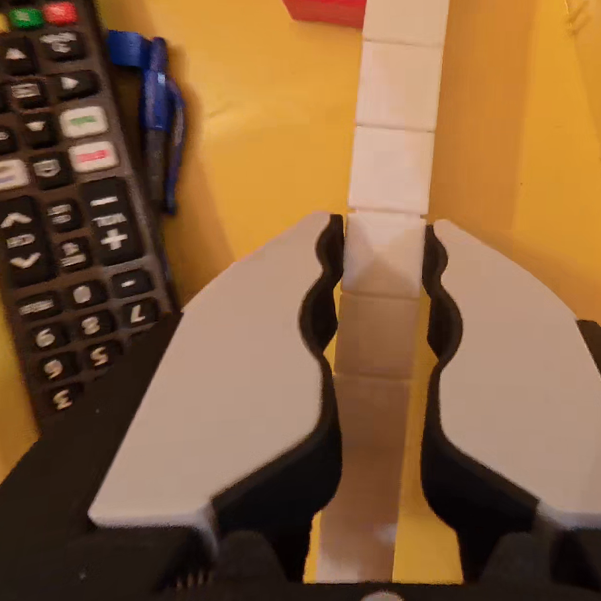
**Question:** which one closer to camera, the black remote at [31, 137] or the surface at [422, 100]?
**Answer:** the surface at [422, 100]

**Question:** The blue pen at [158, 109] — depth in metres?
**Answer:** approx. 0.172 m

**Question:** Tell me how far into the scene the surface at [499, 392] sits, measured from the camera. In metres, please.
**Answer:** approx. 0.076 m

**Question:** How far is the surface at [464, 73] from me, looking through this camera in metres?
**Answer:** approx. 0.165 m

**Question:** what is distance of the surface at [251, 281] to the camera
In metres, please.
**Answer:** approx. 0.106 m

